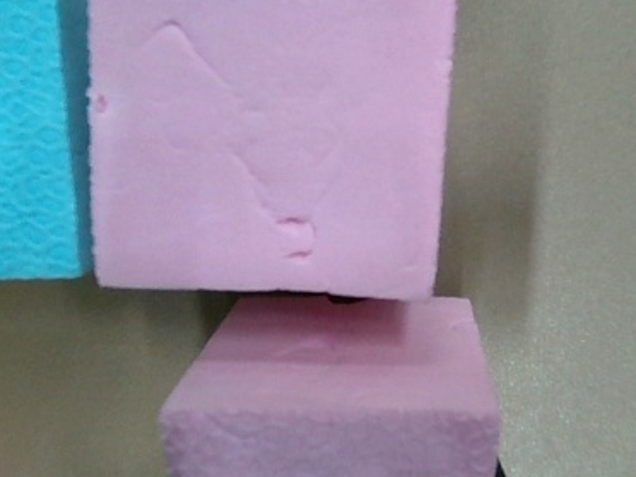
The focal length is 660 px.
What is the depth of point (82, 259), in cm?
12.2
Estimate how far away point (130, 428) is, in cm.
19.1
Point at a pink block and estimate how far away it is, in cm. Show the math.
Pixel: (329, 428)
Edges: (168, 459), (494, 459)
Apparent size = 494 - 168 = 326 px
Real size ≈ 5.7 cm
Depth = focal length × real size / apparent size = 660 × 5.7 / 326 = 11.5 cm
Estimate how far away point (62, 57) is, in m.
0.115
